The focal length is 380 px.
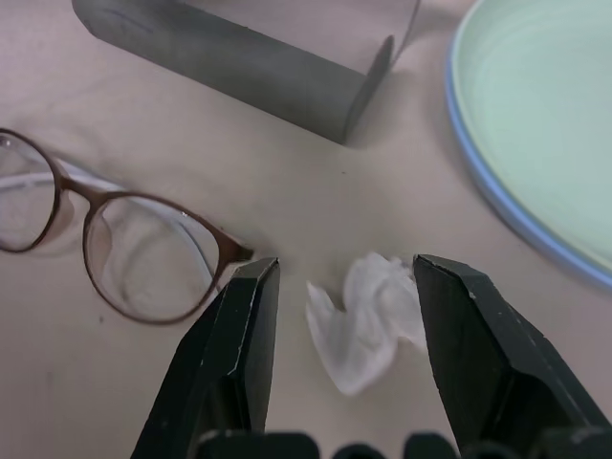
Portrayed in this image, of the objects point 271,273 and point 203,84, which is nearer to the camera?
point 271,273

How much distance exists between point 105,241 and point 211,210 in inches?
1.77

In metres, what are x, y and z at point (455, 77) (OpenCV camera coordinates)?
(0.070, -0.069, 0.170)

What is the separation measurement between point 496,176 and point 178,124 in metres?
0.146

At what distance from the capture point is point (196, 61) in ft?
0.546

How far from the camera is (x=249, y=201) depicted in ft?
0.540

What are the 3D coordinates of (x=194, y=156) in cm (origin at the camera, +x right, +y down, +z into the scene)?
(-4.9, -3.3, 17.2)

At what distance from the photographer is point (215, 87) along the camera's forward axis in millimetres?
183

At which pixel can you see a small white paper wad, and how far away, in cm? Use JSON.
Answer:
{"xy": [368, 320], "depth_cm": 14.6}

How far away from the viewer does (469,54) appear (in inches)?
7.15

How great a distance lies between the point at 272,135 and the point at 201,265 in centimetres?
6.9

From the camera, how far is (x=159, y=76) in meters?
0.190

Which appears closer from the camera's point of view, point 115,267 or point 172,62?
point 115,267

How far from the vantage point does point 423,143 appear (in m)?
0.180

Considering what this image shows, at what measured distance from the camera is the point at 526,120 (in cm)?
18.1

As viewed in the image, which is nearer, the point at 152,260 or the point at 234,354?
the point at 234,354

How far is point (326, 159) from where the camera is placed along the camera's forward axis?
0.570 ft
